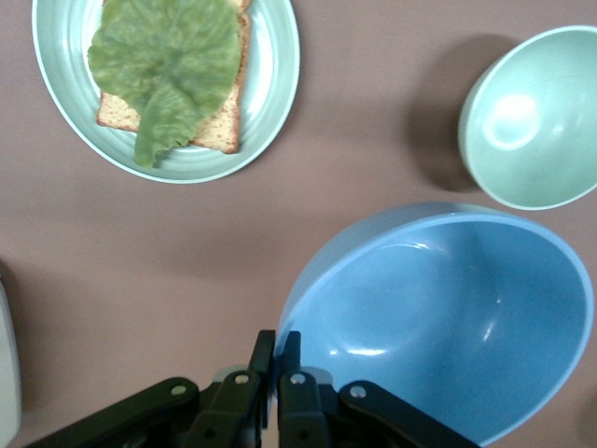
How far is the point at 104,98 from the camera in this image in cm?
28.5

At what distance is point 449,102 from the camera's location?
317 millimetres

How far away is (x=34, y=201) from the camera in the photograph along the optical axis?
0.339m

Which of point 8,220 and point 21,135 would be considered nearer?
point 21,135

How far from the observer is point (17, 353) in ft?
1.271

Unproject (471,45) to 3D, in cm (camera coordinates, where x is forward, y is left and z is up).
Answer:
(30.1, -14.3, 15.3)

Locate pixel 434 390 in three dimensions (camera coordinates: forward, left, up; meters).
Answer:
(0.192, -0.071, -0.087)

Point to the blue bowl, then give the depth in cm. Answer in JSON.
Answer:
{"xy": [449, 327], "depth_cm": 19.5}

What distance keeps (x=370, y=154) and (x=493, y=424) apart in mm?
230

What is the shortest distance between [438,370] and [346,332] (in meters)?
0.053

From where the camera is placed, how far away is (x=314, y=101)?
31.4 centimetres

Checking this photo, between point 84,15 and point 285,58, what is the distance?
6.25 inches

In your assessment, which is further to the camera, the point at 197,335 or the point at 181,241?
the point at 197,335

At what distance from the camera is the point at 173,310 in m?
0.386

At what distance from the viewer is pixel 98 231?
0.352m

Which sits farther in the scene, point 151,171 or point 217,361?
point 217,361

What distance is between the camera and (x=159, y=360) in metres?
0.409

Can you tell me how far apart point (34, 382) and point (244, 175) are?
0.352 metres
